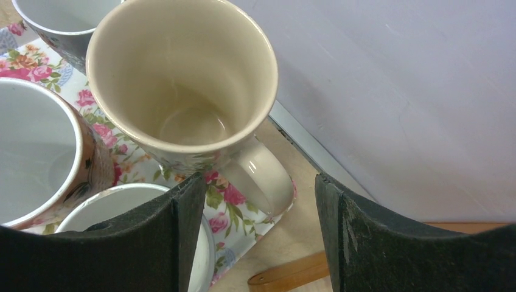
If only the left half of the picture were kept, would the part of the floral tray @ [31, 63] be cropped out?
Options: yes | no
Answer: no
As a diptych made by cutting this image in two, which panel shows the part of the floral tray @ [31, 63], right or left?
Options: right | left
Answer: left
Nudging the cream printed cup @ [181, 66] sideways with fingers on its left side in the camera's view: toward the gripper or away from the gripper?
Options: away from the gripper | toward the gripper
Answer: toward the gripper
